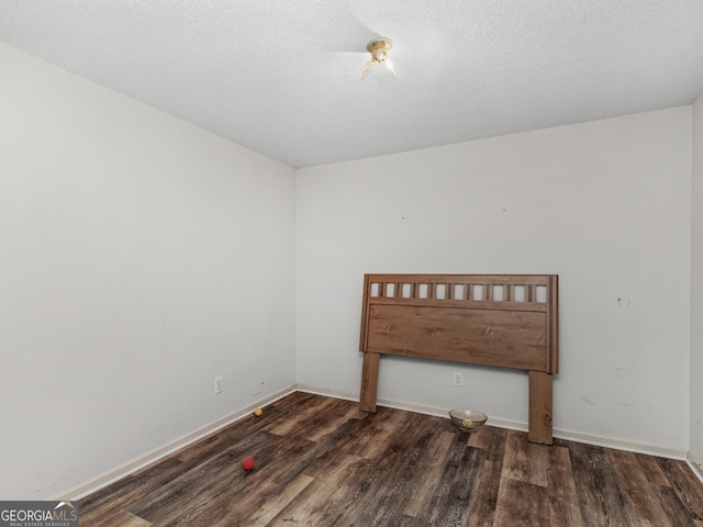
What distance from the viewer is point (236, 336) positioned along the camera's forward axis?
3.05 metres

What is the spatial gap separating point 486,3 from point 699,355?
2.41 meters

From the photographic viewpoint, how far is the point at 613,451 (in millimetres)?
2486

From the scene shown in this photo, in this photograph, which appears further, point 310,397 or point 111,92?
point 310,397

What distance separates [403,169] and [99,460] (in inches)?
119

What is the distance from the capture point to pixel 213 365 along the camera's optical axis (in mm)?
2830

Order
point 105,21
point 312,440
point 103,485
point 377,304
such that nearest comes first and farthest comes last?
point 105,21 < point 103,485 < point 312,440 < point 377,304

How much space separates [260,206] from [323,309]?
118 centimetres

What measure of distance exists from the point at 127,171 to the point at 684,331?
3.73 meters

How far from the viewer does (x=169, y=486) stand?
6.81 feet

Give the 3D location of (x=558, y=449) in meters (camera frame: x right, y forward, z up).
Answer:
(1.44, 2.51, -1.29)

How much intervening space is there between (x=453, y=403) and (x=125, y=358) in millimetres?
2460

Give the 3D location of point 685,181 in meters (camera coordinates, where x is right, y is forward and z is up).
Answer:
(2.22, 2.40, 0.54)

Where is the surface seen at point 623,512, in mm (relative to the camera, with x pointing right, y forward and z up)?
(1398, 1862, -1279)

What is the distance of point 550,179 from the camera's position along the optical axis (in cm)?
276

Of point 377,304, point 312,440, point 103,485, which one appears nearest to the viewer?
point 103,485

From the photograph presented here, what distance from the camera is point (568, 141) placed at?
2.70m

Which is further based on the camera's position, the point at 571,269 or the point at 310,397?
the point at 310,397

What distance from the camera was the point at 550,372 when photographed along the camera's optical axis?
2607 mm

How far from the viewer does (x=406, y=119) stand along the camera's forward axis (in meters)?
2.61

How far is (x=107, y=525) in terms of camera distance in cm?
175

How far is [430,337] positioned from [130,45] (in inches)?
107

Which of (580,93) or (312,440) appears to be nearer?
(580,93)
